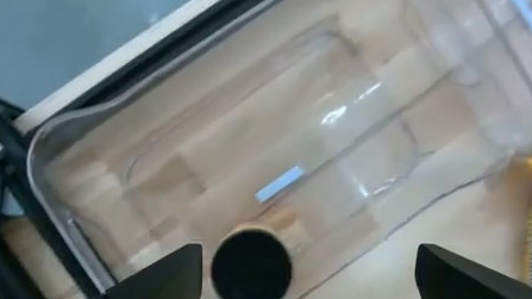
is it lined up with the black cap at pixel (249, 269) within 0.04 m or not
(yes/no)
No
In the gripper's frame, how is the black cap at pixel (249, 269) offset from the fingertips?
Left by 0.026 m / down by 0.056 m / forward by 0.087 m
